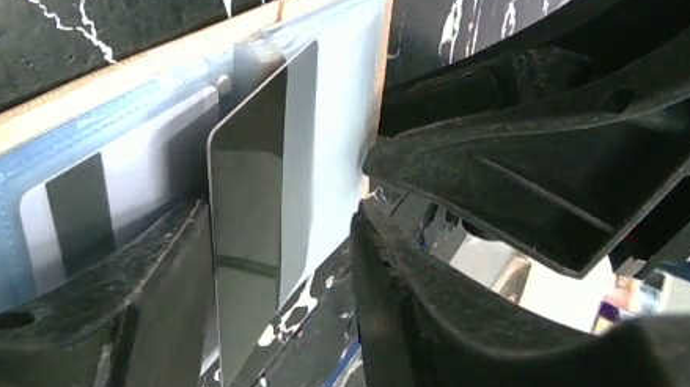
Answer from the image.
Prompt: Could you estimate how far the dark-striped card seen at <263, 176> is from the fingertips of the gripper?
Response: 0.012 meters

